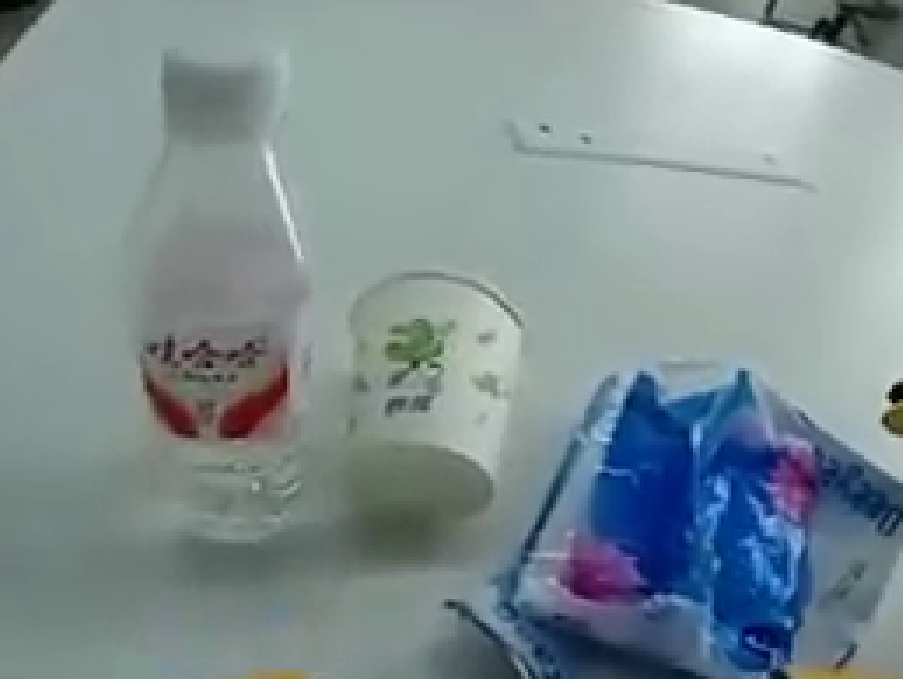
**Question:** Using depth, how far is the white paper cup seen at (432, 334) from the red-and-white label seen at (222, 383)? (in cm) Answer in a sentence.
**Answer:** Between the white paper cup seen at (432, 334) and the red-and-white label seen at (222, 383), the distance is 9.4 cm.

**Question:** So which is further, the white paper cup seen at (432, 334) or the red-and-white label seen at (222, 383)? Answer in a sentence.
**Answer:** Of the white paper cup seen at (432, 334) and the red-and-white label seen at (222, 383), the one farther from the camera is the white paper cup.

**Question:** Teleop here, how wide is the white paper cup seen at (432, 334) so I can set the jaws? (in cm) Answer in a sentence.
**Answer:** Width-wise, the white paper cup seen at (432, 334) comes in at 5.9 cm.

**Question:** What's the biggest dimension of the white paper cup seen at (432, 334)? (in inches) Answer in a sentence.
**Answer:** Physically, the white paper cup seen at (432, 334) is about 3.6 in in length.

